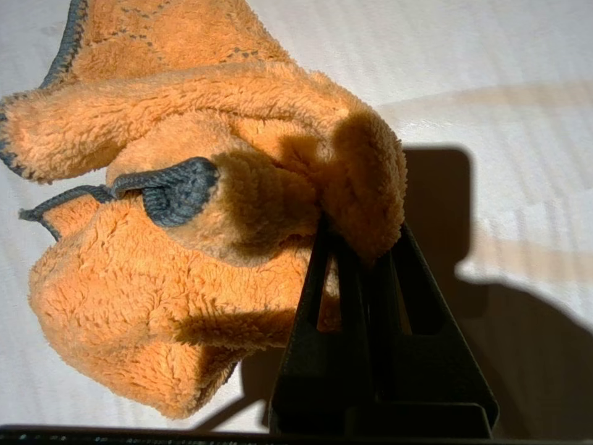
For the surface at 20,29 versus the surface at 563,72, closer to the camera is the surface at 563,72.
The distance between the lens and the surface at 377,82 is 0.16 metres.
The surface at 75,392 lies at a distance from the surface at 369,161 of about 0.17 metres.
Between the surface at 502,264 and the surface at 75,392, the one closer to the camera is the surface at 502,264.
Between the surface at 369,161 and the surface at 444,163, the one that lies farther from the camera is the surface at 444,163.
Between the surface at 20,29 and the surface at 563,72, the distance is 0.23 metres.
